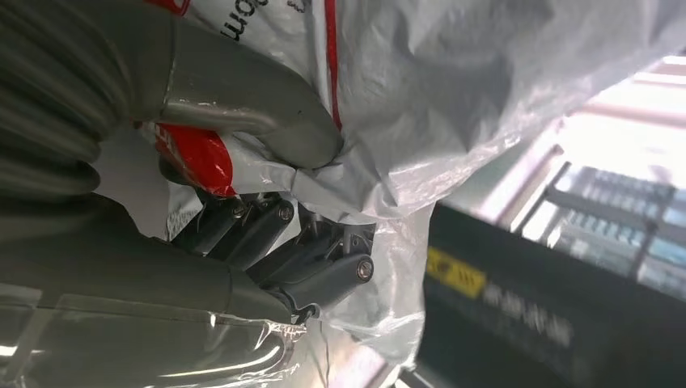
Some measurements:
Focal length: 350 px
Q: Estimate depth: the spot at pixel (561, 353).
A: roughly 22.8 centimetres
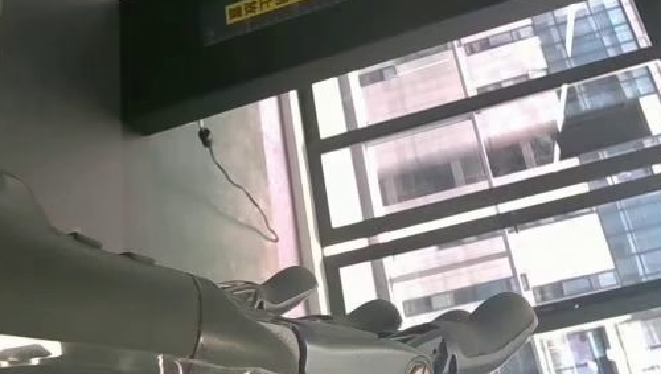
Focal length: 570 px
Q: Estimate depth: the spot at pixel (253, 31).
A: roughly 53.6 centimetres
